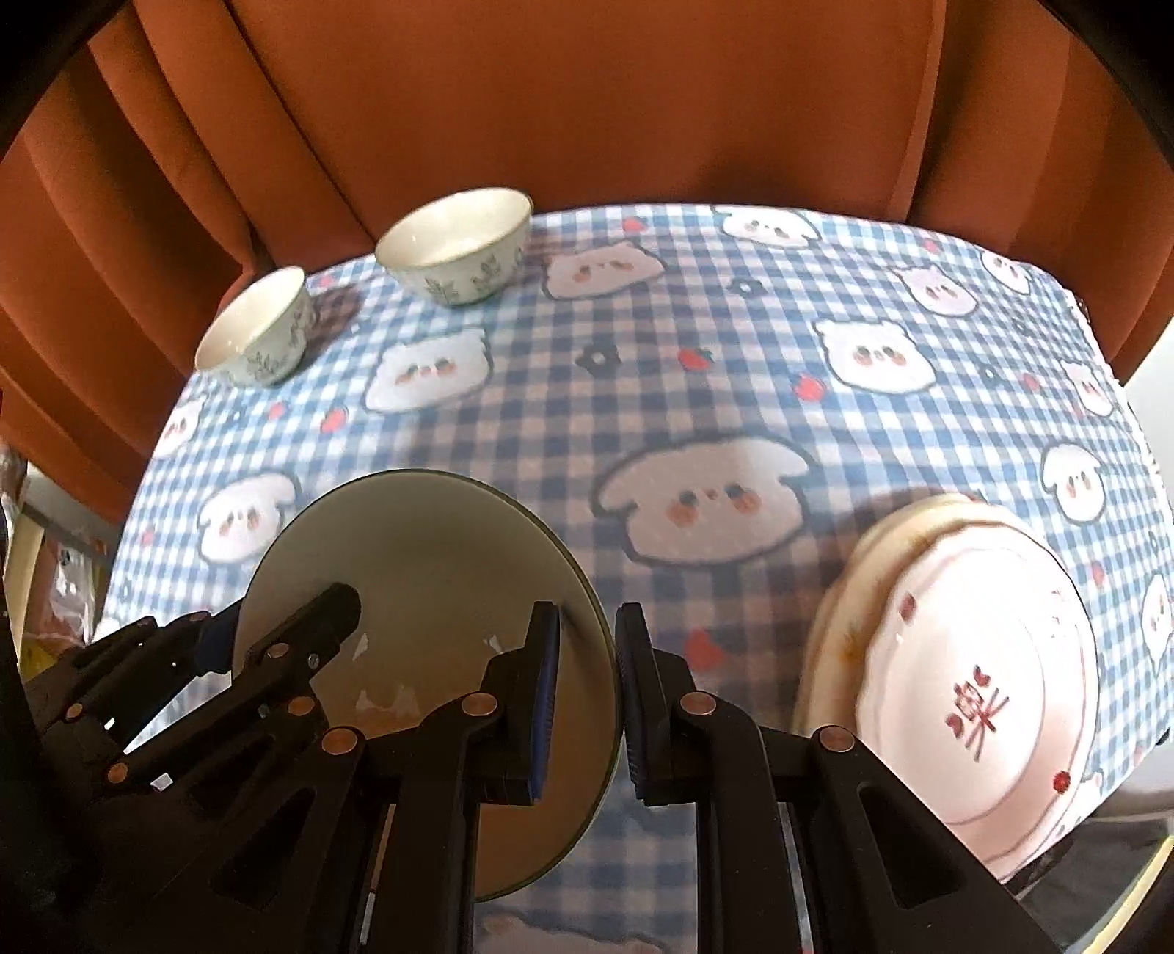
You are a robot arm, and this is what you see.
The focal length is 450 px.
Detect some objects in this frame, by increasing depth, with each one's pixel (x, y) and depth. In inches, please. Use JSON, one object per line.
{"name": "white floral bowl", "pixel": [259, 338], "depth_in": 10.3}
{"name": "blue checkered tablecloth", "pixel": [711, 409], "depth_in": 10.4}
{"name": "white floral bowl", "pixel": [461, 248], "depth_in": 13.2}

